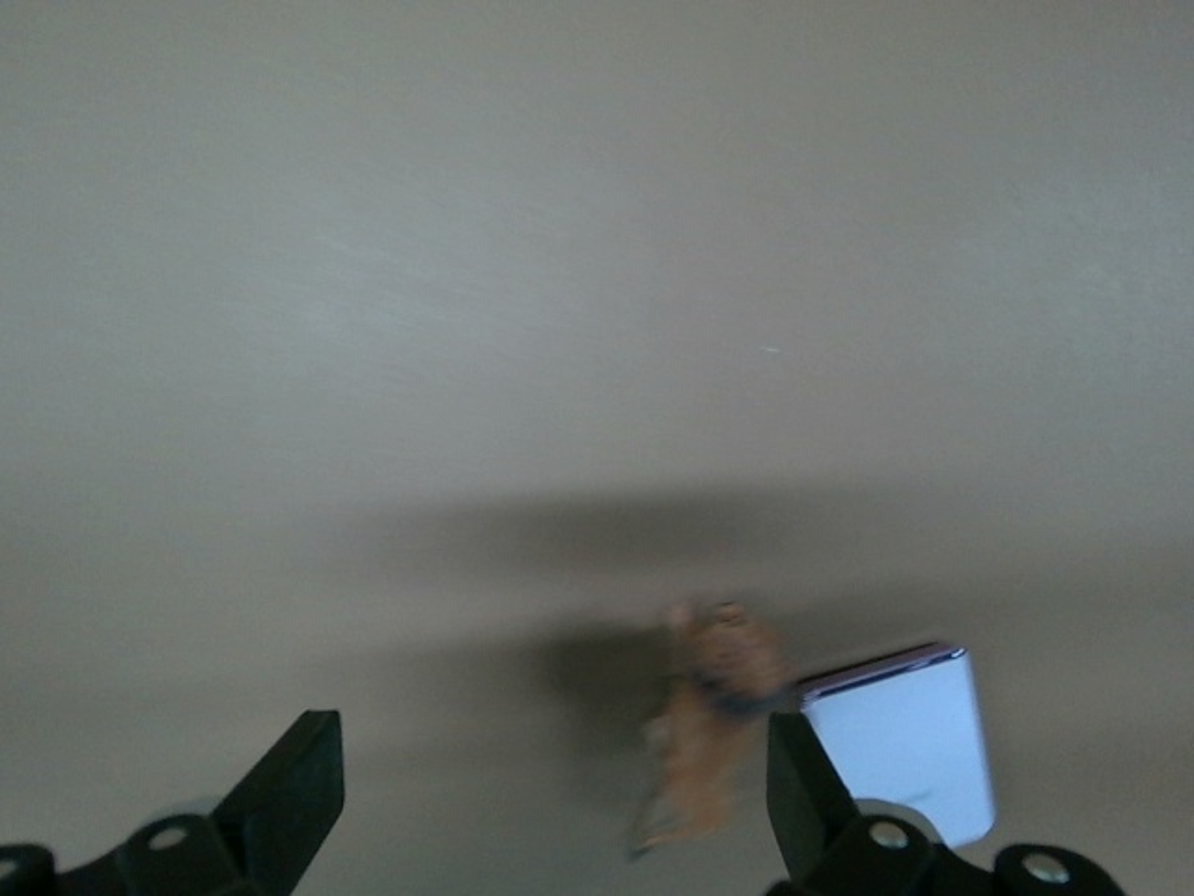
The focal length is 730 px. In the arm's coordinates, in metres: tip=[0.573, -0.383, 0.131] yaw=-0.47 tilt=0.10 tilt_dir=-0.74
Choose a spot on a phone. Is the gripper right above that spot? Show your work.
Phone: at (898, 723)
Spot straight below the gripper: (546, 568)
Offset right in the image ~ 0.150 m
Offset up in the image ~ -0.072 m
Image right, in the arm's axes = (cos(yaw), sin(yaw)) = (cos(-0.47), sin(-0.47)) = (0.892, -0.453)
Image up, in the arm's axes = (-sin(yaw), cos(yaw)) = (0.453, 0.892)
Move = offset right * image right + offset up * image up = 0.150 * (0.892, -0.453) + (-0.072) * (0.453, 0.892) = (0.101, -0.132) m
Goal = tip + move = (0.573, -0.383) + (0.101, -0.132) = (0.674, -0.515) m
Distance to move = sqrt(0.101**2 + (-0.132)**2) = 0.166 m
Lined up (within 0.02 m)? 0.166 >= 0.02, so no
